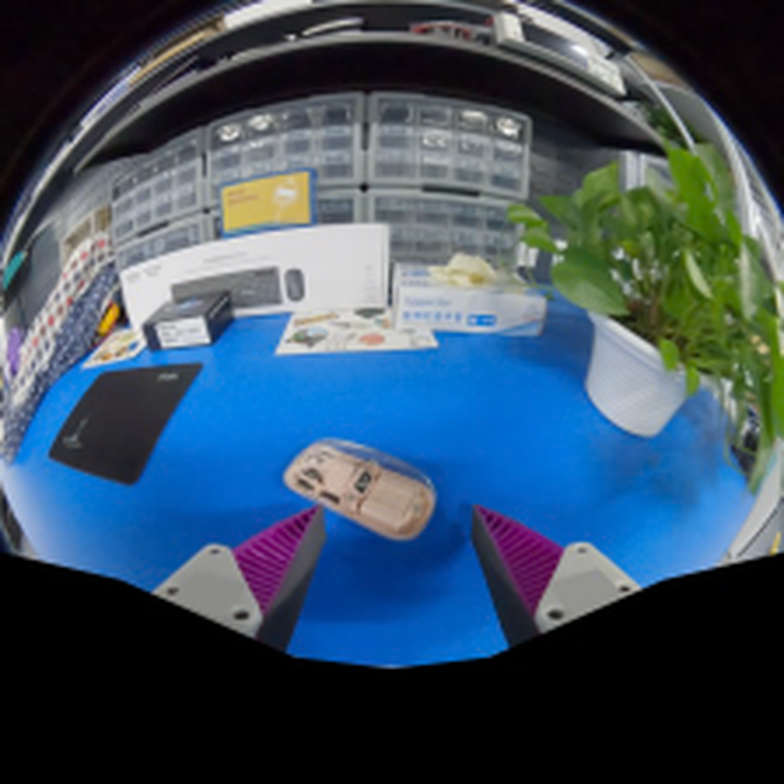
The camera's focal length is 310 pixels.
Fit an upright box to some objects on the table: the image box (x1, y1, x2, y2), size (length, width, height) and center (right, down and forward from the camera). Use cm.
transparent computer mouse: [284, 438, 438, 539], [10.8, 6.4, 1.6], [-2.0, 6.6, 21.9] cm

